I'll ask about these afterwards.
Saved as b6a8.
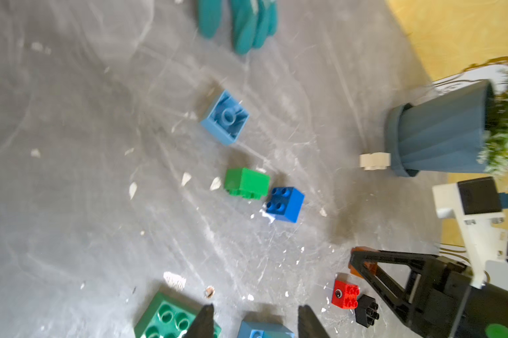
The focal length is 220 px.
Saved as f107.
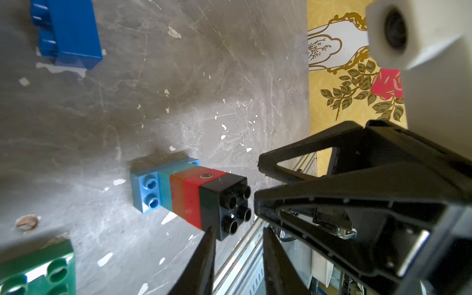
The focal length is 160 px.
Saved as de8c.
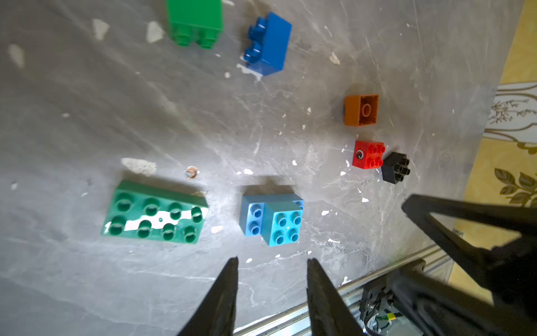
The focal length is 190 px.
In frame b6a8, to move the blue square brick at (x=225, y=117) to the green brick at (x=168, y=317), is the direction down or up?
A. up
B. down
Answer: B.
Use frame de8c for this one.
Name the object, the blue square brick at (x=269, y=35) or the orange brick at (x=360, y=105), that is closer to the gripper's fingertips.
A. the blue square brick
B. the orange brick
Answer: A.
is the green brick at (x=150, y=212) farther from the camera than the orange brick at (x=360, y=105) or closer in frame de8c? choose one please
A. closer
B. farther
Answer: A.
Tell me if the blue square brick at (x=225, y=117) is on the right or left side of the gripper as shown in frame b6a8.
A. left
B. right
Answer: A.
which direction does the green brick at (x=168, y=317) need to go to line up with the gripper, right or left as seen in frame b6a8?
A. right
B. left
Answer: A.
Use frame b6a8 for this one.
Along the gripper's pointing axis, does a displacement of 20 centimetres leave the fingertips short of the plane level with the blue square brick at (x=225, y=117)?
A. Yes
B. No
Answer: B.
